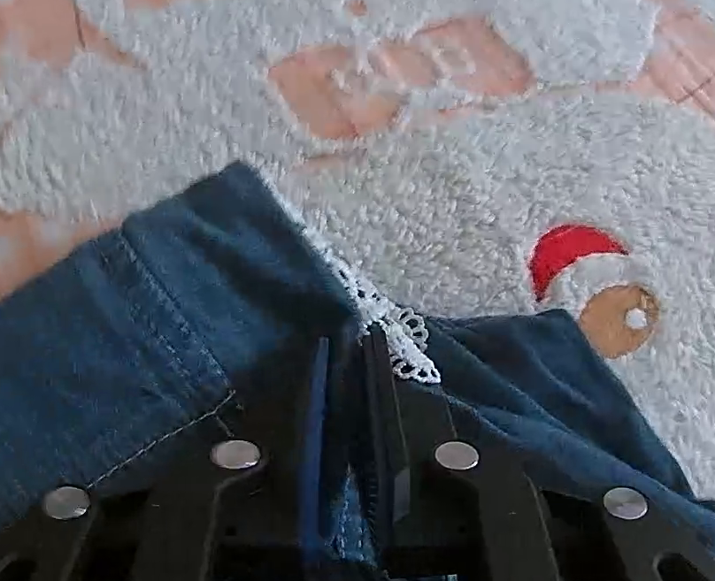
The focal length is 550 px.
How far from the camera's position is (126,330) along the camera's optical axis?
110 mm

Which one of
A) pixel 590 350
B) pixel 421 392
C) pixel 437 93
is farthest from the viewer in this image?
pixel 437 93

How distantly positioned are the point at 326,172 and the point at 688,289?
0.455ft

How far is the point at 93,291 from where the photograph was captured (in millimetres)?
113

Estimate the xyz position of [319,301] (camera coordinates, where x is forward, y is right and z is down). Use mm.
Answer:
(118, -8, 3)

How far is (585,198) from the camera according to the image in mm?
185

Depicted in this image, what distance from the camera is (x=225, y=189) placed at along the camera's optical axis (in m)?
0.126

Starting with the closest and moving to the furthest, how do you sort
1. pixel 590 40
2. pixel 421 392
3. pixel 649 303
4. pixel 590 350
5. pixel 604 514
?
pixel 604 514 → pixel 421 392 → pixel 590 350 → pixel 649 303 → pixel 590 40

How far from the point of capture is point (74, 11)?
0.187m

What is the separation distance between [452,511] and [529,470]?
0.015m

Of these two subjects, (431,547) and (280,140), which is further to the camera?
(280,140)

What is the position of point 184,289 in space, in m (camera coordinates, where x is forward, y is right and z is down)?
(0.116, -0.038, 0.000)

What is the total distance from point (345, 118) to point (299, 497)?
143mm

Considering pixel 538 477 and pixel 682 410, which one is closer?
pixel 538 477

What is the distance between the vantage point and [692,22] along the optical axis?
0.243 meters

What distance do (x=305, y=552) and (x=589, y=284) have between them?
0.139 meters

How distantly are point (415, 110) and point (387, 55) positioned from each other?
2.9 cm

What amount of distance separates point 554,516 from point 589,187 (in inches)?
5.72

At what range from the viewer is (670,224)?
0.610 feet

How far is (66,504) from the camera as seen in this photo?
0.067 m

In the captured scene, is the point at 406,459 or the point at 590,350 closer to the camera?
the point at 406,459

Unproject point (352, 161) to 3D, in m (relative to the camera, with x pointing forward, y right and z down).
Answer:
(0.178, -0.002, -0.043)

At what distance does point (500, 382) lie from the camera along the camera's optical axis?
5.12 inches
